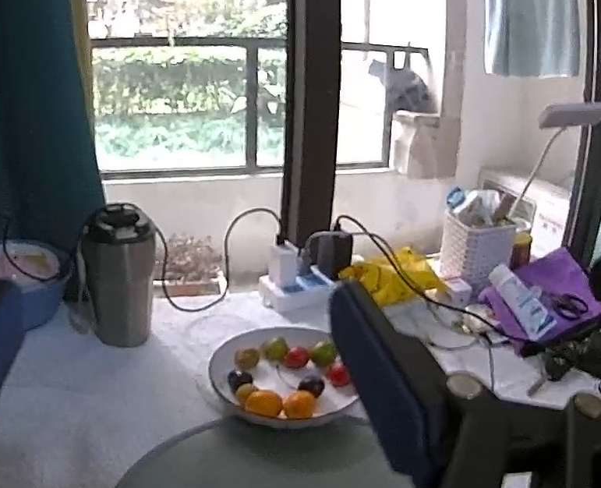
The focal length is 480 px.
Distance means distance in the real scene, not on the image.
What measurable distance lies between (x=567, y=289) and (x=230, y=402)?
54.0 centimetres

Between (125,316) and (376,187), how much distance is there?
199.4 centimetres

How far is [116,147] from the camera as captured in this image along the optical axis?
1.972 metres

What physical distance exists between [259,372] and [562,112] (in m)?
0.535

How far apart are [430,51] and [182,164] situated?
1.392m

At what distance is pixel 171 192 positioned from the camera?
204.8 cm

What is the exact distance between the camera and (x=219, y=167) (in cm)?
216.4

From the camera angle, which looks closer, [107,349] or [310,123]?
[107,349]

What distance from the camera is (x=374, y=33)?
2223 millimetres

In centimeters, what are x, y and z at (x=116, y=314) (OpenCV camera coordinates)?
(-21.7, 9.0, 54.4)

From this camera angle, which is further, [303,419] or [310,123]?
[310,123]

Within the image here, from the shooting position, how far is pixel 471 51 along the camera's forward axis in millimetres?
2244

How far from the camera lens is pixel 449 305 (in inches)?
27.60

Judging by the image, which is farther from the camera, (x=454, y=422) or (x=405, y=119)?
(x=405, y=119)

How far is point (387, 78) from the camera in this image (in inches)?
93.84

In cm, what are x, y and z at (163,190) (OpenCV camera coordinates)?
(-60.3, -23.3, 203.3)

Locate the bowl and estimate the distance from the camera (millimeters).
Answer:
[224,367], 537 millimeters

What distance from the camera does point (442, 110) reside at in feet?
7.806
